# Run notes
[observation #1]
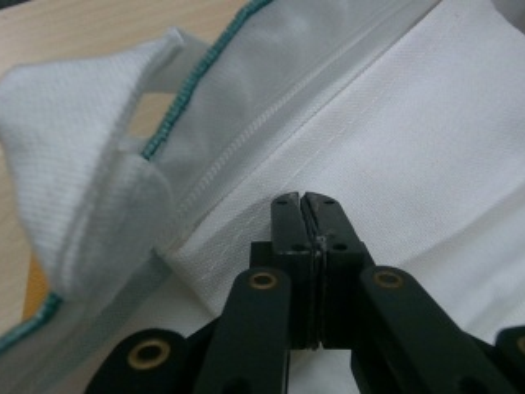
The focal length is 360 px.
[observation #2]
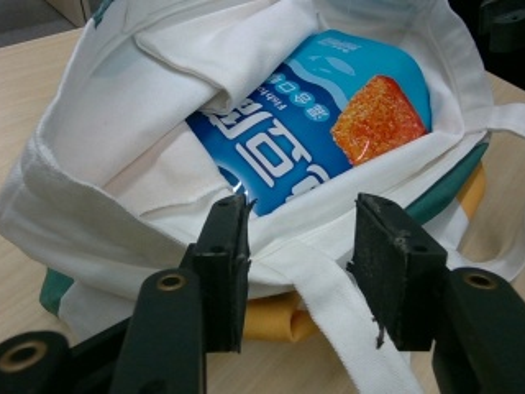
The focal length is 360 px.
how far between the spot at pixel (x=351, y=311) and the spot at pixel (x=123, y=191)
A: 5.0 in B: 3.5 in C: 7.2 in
A
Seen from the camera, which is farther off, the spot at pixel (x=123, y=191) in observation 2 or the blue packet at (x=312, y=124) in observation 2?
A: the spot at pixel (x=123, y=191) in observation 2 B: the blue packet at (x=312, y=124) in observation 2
B
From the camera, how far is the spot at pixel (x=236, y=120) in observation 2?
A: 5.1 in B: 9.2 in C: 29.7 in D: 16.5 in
B
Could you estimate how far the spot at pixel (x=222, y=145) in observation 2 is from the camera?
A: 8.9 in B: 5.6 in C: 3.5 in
A
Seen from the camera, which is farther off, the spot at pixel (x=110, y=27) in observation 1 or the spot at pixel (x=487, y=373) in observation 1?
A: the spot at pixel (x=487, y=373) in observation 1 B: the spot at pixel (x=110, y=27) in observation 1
B
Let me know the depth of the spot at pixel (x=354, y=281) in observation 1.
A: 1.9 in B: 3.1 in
B
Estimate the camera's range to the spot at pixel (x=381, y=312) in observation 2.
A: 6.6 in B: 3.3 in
B
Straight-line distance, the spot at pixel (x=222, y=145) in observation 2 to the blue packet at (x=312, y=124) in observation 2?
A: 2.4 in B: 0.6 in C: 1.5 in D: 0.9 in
A
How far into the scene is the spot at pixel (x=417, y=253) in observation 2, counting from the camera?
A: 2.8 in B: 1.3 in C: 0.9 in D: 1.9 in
A
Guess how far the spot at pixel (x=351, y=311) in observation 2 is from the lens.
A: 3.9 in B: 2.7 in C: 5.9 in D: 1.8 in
C
